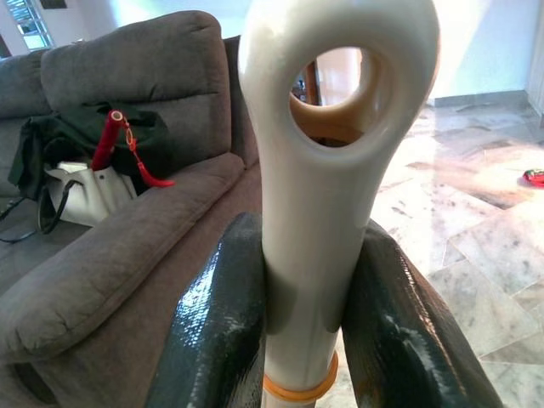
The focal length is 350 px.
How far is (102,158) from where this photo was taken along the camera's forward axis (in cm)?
87.9

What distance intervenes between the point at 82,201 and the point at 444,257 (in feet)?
3.972

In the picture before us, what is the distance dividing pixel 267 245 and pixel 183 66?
3.222 ft

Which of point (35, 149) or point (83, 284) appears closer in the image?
point (83, 284)

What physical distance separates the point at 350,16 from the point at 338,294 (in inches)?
2.31

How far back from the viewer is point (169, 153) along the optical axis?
933 mm

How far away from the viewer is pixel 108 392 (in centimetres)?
64.0

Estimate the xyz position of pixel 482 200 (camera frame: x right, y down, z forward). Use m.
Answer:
(0.919, -0.009, 1.526)

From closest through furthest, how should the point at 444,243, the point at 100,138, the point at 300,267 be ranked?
the point at 300,267 < the point at 100,138 < the point at 444,243

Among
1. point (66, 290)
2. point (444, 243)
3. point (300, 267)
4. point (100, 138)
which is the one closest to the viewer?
point (300, 267)

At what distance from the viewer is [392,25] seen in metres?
0.073

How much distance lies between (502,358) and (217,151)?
37.56 inches

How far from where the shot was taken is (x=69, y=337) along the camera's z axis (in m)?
0.552

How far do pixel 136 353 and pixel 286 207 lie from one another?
28.89 inches

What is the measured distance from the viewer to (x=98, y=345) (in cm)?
60.0

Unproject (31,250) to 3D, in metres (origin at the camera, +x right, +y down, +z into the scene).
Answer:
(-0.642, 0.127, 0.908)

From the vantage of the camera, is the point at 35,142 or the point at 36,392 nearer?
the point at 36,392

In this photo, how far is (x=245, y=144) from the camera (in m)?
1.090

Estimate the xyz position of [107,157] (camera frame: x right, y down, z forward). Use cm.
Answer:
(-42.8, -11.4, 88.1)

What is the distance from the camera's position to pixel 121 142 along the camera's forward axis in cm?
85.0

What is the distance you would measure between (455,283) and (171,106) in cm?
106.1

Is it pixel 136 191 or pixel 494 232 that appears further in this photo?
pixel 494 232

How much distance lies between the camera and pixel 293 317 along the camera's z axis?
7.6 cm
